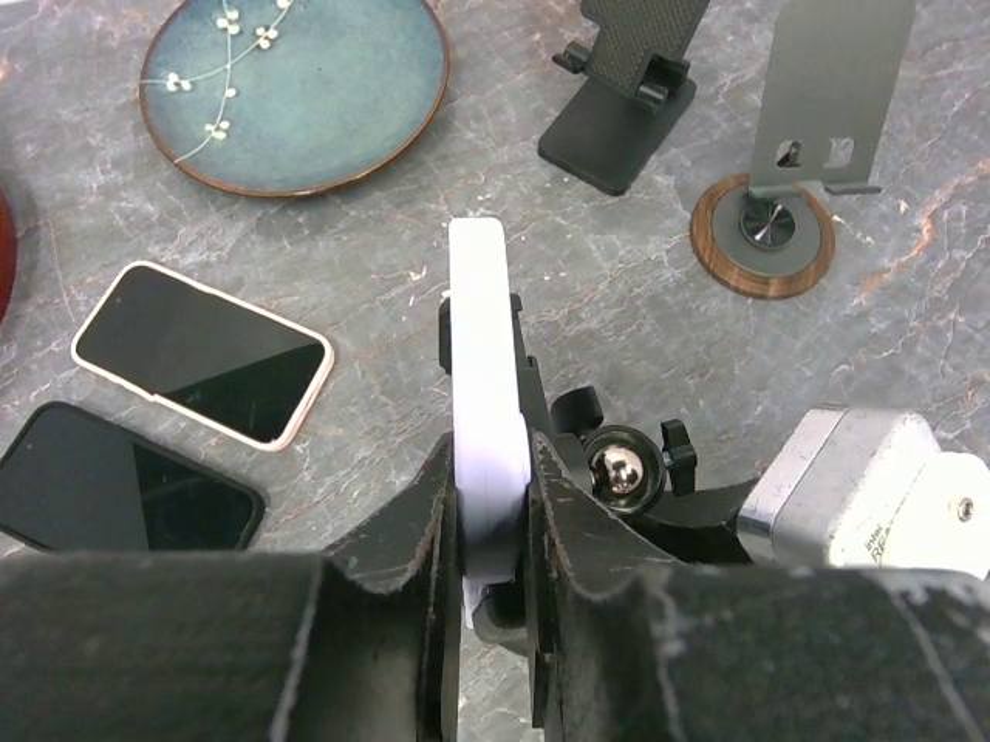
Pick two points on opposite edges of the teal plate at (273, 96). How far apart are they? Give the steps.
Actual size ≈ 20.5 cm
Edge pixels: (139, 98), (441, 98)
Size in pixels = 441 - 139 = 302 px
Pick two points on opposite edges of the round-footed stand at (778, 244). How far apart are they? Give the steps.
Actual size ≈ 9.4 cm
Edge pixels: (691, 220), (833, 259)
Size in pixels = sqrt((833 - 691)^2 + (259 - 220)^2) = 147 px
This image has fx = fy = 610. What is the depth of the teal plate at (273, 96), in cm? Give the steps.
Depth = focal length * actual size / size in pixels = 610 * 20.5 / 302 = 41.4 cm
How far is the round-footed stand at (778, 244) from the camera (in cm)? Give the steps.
Depth = focal length * actual size / size in pixels = 610 * 9.4 / 147 = 39.0 cm
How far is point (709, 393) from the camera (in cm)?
36.5
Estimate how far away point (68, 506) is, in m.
0.332
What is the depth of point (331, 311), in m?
0.382
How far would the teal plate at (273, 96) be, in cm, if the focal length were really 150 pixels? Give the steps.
Depth = focal length * actual size / size in pixels = 150 * 20.5 / 302 = 10.2 cm
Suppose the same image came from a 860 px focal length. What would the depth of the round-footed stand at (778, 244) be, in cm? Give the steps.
Depth = focal length * actual size / size in pixels = 860 * 9.4 / 147 = 55.0 cm
